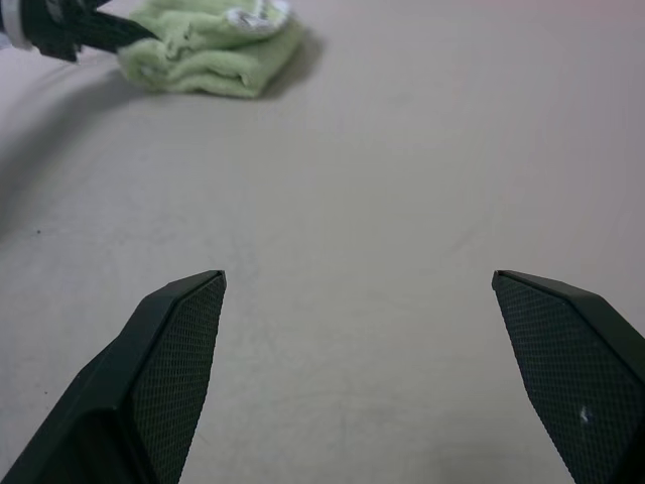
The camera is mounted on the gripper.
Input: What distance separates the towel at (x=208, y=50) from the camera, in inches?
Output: Approximately 13.2 inches.
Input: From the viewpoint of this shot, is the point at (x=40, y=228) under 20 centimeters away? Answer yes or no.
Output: no
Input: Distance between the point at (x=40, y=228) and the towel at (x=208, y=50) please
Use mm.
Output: Around 193 millimeters.
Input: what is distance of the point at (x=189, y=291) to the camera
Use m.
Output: I'd say 0.082 meters.
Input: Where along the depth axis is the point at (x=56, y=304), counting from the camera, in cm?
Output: Somewhere near 22.9 centimeters.
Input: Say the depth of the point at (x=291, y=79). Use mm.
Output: Maybe 354 millimeters.
